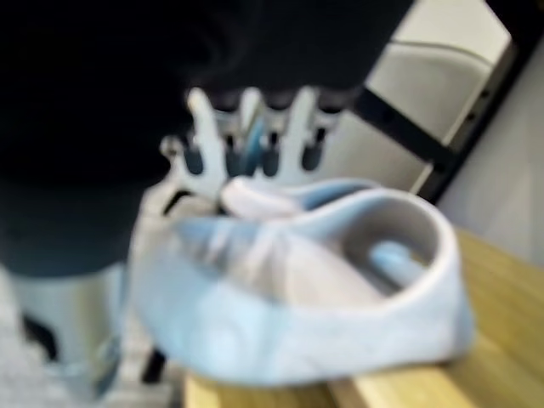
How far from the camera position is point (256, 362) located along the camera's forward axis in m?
0.135

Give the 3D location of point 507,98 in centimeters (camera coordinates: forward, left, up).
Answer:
(40.2, -37.4, 18.0)

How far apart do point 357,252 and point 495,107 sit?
408mm

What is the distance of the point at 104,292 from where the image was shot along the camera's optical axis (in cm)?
7.2

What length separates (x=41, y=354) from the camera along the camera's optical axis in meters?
0.078

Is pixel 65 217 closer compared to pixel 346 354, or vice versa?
pixel 65 217

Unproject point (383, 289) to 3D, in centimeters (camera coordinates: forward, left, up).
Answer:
(17.9, -8.3, -4.8)

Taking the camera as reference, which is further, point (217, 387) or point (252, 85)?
point (217, 387)

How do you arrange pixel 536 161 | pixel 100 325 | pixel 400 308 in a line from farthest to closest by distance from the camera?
pixel 536 161 > pixel 400 308 > pixel 100 325

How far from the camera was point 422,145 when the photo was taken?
1.345 ft

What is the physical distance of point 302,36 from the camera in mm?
64

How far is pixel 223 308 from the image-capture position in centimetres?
13.0

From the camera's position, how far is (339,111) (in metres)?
0.109

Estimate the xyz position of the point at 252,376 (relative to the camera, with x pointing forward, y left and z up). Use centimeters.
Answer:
(13.9, 0.3, -8.2)

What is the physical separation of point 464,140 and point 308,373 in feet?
1.501

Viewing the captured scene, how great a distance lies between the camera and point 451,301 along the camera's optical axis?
0.144 m

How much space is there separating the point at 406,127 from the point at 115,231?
422 mm

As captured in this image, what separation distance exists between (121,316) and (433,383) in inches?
6.11

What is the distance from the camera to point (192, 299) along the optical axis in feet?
0.441

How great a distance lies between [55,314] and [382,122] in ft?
1.300

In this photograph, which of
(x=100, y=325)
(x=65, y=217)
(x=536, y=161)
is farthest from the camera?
(x=536, y=161)

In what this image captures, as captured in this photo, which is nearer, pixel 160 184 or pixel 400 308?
pixel 160 184
